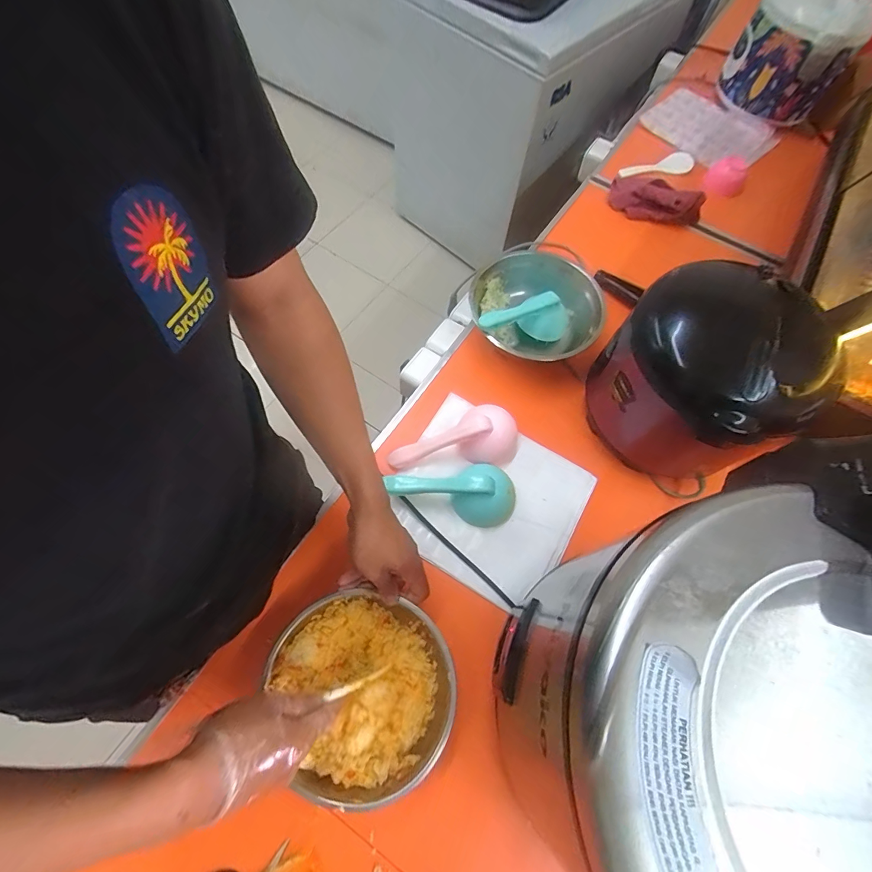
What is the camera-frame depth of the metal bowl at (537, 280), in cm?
78.4
